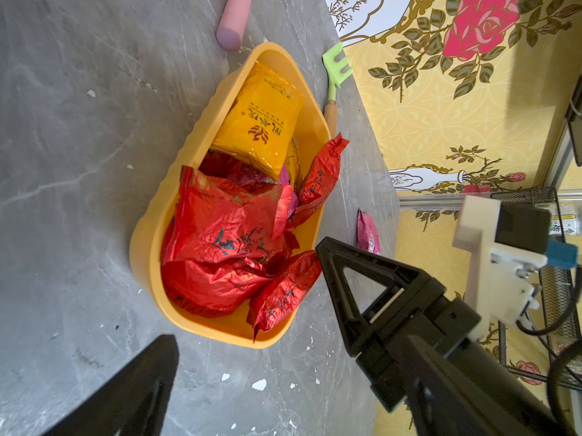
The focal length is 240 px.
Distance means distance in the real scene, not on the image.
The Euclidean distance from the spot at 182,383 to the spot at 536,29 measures 72.2 cm.
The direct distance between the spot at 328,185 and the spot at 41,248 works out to 22.5 cm.
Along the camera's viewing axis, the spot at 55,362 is 15.0 cm out.
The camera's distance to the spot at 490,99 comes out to 55.3 cm.
